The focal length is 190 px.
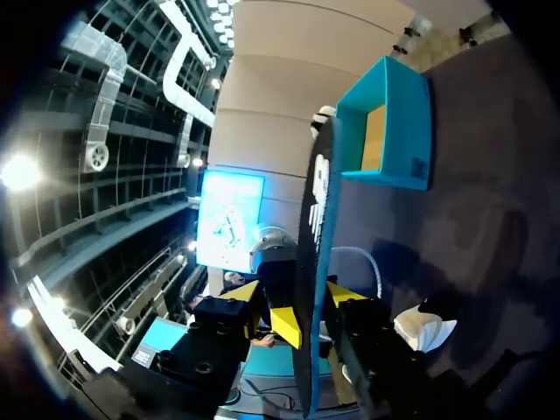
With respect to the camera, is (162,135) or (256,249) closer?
(256,249)

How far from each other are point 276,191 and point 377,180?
1.670 meters

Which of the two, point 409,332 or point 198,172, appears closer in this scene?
point 409,332

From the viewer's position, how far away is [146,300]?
387.4 centimetres

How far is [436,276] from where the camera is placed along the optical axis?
26.8cm

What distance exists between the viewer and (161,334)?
1.716 m

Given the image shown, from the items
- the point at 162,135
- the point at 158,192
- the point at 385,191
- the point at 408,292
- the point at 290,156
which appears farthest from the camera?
the point at 158,192

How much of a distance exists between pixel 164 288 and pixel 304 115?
261.65 inches

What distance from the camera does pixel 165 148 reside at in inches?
186.64

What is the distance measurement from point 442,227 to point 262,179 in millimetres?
1711

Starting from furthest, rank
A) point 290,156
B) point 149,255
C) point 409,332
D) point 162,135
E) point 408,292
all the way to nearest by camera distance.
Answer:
point 149,255 → point 162,135 → point 290,156 → point 408,292 → point 409,332

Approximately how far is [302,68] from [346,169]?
1.797 m

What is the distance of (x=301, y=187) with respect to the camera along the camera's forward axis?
205.2 cm

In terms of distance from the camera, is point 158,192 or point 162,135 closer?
point 162,135

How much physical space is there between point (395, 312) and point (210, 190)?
1842mm

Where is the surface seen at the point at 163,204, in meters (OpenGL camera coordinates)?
(-4.452, 0.376, -5.217)

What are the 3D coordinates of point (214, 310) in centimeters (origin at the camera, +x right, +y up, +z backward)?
(-3.9, -4.7, -7.7)

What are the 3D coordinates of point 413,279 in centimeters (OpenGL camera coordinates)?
(27.3, -14.5, -33.2)

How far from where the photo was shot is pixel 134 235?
383.9cm

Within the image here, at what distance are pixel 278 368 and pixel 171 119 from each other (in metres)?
6.843

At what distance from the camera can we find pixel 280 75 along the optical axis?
1.639 metres

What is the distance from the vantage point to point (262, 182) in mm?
1839

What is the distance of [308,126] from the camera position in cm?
185.7
